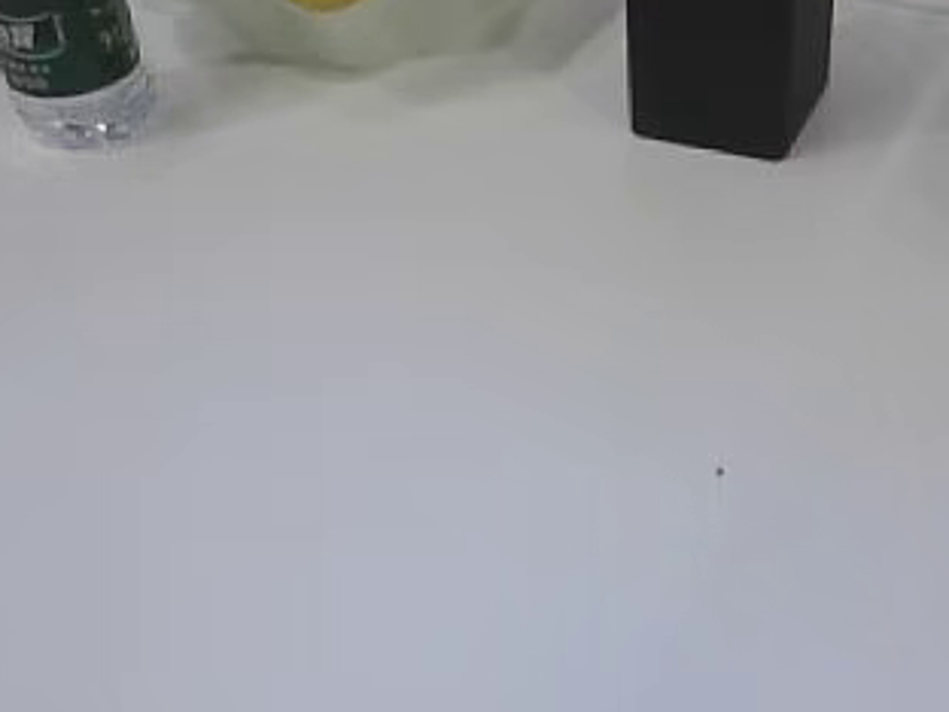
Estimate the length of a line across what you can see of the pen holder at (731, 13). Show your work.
Physical size ≈ 9.0 cm
Opposite edges: (631, 27), (831, 27)
Apparent size = 831 - 631 = 200 px
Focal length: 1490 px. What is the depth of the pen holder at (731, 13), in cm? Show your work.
Depth = focal length * physical size / apparent size = 1490 * 9.0 / 200 = 67.0 cm
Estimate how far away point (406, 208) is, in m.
0.65
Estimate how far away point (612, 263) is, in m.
0.62
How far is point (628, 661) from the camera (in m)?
0.47
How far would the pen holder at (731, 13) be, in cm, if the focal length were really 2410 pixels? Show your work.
Depth = focal length * physical size / apparent size = 2410 * 9.0 / 200 = 108.5 cm
